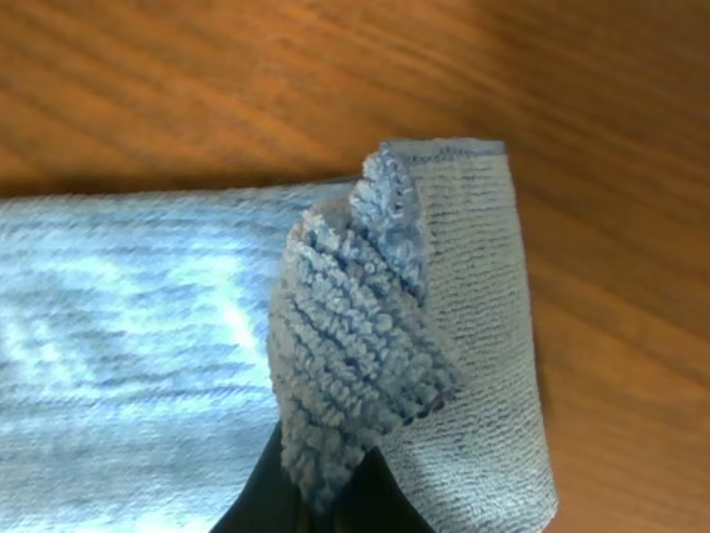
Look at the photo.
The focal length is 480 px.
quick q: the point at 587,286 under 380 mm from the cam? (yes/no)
yes

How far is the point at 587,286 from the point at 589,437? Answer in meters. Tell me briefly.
The distance separating the point at 587,286 and the point at 589,437 is roughly 0.06 m.

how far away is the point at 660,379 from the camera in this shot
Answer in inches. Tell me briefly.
Relative to the camera, the point at 660,379 sits at a depth of 7 in.

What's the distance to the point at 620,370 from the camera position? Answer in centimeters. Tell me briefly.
The distance between the lens and the point at 620,370 is 19 cm.

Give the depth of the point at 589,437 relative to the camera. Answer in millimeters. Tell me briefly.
Looking through the camera, the point at 589,437 is about 186 mm away.

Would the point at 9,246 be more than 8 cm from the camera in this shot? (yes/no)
yes

